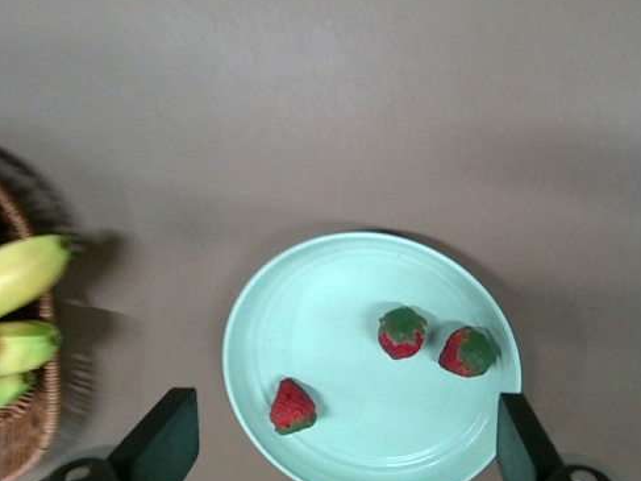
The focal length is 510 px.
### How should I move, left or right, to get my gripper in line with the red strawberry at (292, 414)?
left

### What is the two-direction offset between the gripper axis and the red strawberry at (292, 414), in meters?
left: 0.050 m, then down: 0.081 m

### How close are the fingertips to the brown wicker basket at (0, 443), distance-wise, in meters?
0.398 m

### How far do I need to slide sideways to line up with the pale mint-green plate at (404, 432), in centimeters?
right: 2.7 cm

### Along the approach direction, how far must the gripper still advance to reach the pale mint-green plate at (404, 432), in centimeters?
19.0 cm

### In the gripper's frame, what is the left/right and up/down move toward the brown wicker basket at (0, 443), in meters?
left: 0.296 m, then down: 0.132 m

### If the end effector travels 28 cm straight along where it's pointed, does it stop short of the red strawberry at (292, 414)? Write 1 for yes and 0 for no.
0

